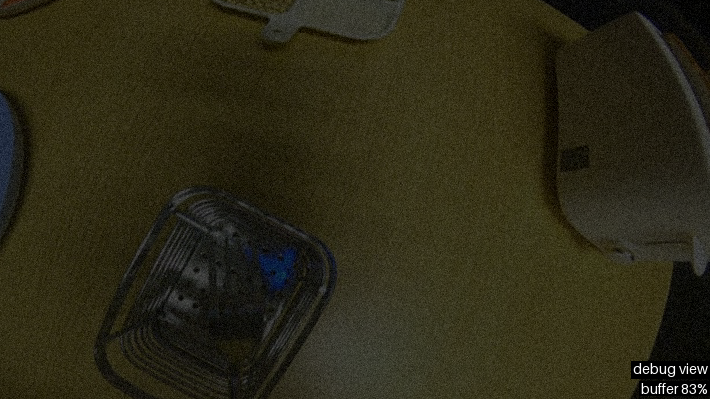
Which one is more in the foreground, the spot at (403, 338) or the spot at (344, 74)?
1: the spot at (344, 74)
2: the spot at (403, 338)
2
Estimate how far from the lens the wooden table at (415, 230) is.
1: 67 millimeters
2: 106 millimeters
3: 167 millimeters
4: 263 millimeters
4
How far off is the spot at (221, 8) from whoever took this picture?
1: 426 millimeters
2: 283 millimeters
2
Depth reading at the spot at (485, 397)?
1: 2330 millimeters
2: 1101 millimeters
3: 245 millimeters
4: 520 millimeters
3
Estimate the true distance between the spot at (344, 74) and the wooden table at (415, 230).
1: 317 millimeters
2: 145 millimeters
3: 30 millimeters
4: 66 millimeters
2
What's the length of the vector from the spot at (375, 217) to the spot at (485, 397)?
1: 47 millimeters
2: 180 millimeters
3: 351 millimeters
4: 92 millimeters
2
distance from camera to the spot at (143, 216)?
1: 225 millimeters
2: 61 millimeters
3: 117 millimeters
1
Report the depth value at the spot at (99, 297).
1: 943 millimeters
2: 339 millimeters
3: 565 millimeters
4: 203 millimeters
4
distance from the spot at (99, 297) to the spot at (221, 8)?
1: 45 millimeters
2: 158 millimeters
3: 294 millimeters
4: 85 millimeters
3
